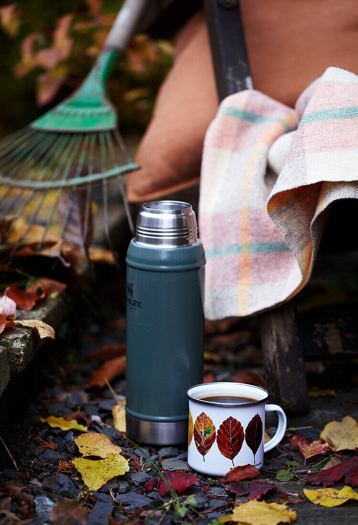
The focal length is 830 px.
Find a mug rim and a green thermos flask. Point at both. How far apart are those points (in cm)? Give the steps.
Mug rim: pixel (227, 404), depth ≈ 85.8 cm
Green thermos flask: pixel (163, 322), depth ≈ 92.2 cm
Offset in the image plane ≈ 10.5 cm
Depth offset = 92.2 − 85.8 = 6.4 cm
Total distance = √(offset in the image plane² + depth offset²) = √(10.5² + 6.4²) = 12.3 cm
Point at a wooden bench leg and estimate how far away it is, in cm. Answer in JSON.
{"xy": [284, 357], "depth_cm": 100.4}
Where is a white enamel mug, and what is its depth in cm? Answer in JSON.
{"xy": [228, 427], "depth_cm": 86.2}
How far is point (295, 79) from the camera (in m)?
1.128
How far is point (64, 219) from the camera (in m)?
1.178
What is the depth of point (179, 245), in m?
0.918
